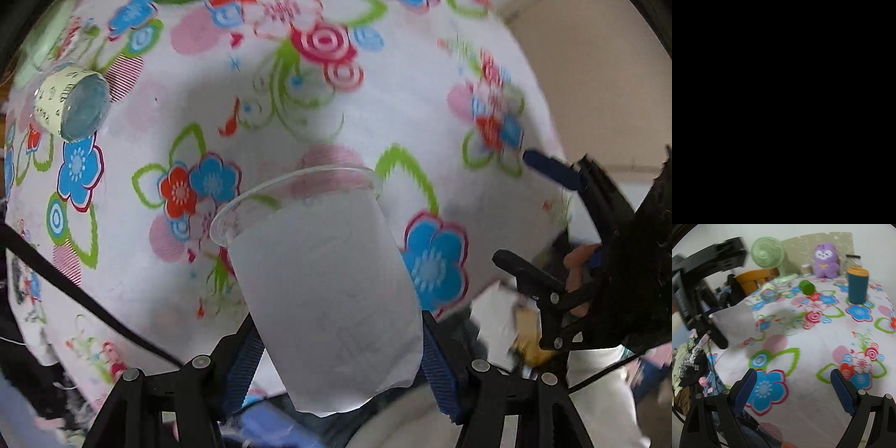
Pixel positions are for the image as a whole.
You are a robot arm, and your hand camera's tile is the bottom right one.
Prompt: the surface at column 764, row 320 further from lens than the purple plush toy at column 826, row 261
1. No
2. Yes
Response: 1

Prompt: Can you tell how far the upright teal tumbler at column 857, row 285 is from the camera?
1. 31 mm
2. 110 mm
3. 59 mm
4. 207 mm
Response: 4

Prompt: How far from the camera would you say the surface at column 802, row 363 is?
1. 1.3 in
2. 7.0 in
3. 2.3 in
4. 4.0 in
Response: 2

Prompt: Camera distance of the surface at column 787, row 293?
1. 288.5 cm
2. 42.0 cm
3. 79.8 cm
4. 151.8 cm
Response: 2

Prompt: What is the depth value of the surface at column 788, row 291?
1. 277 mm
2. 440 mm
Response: 2

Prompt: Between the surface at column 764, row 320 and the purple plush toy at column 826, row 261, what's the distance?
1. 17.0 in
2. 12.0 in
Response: 1

